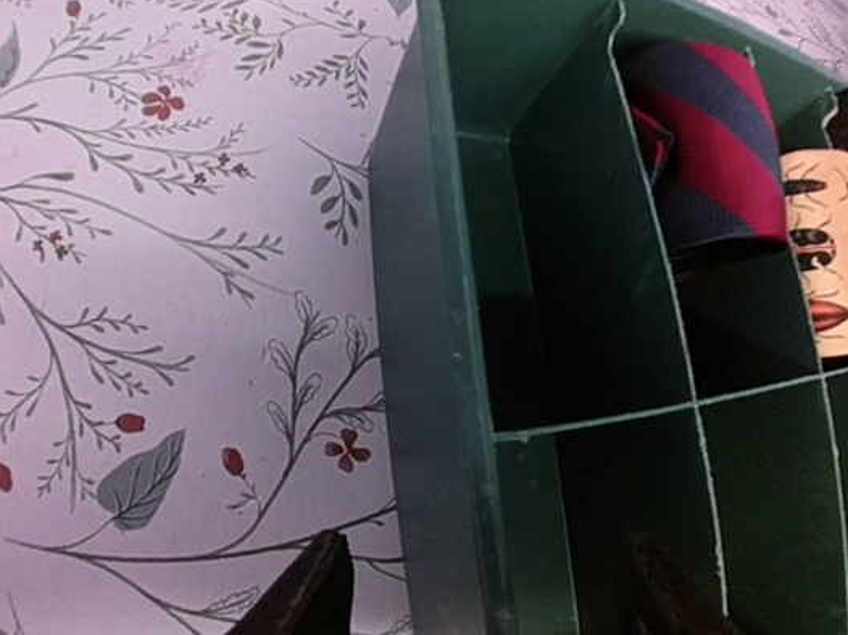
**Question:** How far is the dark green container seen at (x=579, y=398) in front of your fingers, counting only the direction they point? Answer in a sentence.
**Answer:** Looking down the gripper's axis, the fingertips are behind the dark green container by 6.7cm.

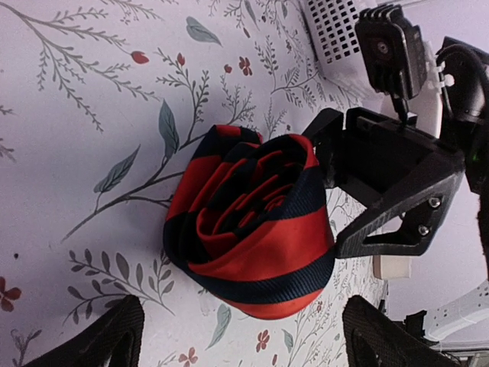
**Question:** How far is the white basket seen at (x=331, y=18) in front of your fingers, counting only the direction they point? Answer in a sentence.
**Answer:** Looking down the gripper's axis, the fingertips are behind the white basket by 28.0cm.

